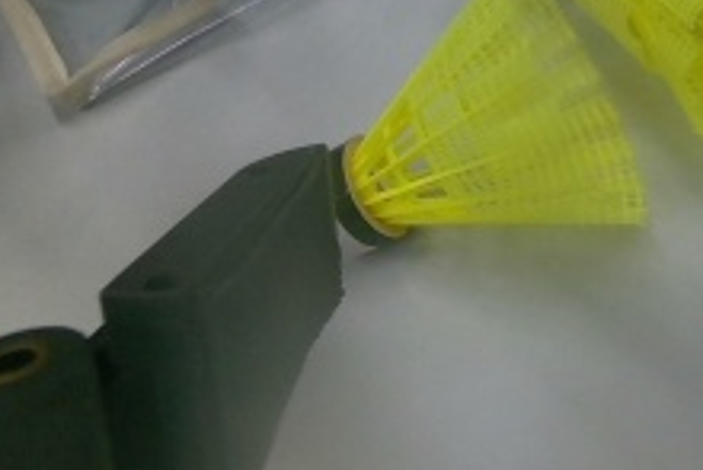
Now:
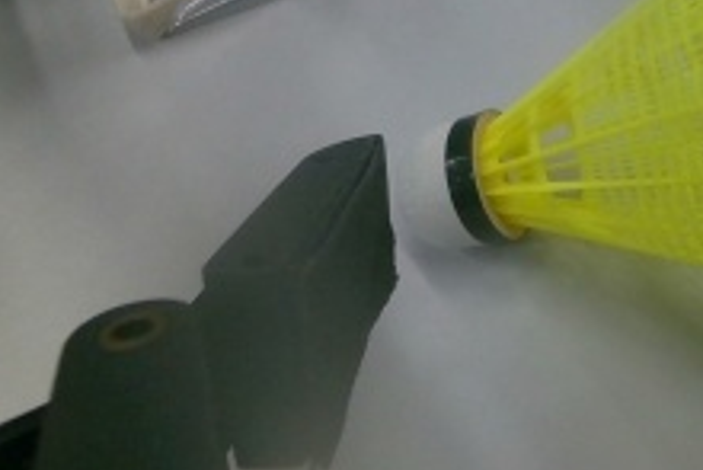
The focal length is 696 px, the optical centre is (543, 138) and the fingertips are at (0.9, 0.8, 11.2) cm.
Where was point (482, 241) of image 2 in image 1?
[372, 245]
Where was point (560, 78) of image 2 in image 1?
[403, 96]
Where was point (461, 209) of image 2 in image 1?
[346, 222]
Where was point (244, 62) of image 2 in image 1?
[157, 121]
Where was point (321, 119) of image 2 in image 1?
[228, 161]
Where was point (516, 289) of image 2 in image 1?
[408, 281]
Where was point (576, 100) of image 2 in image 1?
[415, 111]
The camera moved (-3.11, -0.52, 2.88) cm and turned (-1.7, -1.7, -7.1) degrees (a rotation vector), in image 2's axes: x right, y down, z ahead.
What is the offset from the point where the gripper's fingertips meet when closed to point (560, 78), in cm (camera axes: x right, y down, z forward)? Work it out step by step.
In image 1: (403, 96)
Lens distortion: small
Corrected for the turn = (403, 96) rotated by (1.7, 1.7, 7.1) degrees = (431, 60)
Parallax in x = 431 - 560 = -129 px
Pixels from centre = 431 - 543 = -112 px
Depth = (focal length · move right - pixels from centre · move ahead) / parallax = (696 · (-3.11) - (-112) · 2.88) / (-129) = (-2164.56 - (-322.56)) / (-129) = -1842 / (-129) = 14.3 cm
Right of the camera = (x - centre x) · depth / focal length = (560 - 543) · 14.3 / 696 = 0.3 cm
Down from the camera = (y - centre y) · depth / focal length = (78 - 138) · 14.3 / 696 = -1.2 cm
Offset = (right, down, depth) - fingertips = (0.3, -1.2, 14.3) - (0.9, 0.8, 11.2) = (-0.6, -2.0, 3.1) cm
Would closing now pinch that exact spot? no
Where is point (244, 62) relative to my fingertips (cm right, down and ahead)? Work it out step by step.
In image 1: (157, 121)
Lens distortion: small
Corrected for the turn = (157, 121) rotated by (1.7, 1.7, 7.1) degrees = (189, 55)
Parallax in x = 189 - 244 = -55 px
Pixels from centre = 189 - 543 = -354 px
Depth = (focal length · move right - pixels from centre · move ahead) / parallax = (696 · (-3.11) - (-354) · 2.88) / (-55) = (-2164.56 - (-1019.52)) / (-55) = -1145.04 / (-55) = 20.8 cm
Right of the camera = (x - centre x) · depth / focal length = (244 - 543) · 20.8 / 696 = -8.9 cm
Down from the camera = (y - centre y) · depth / focal length = (62 - 138) · 20.8 / 696 = -2.3 cm
Offset = (right, down, depth) - fingertips = (-8.9, -2.3, 20.8) - (0.9, 0.8, 11.2) = (-9.8, -3.1, 9.6) cm
Would closing now pinch that exact spot? no
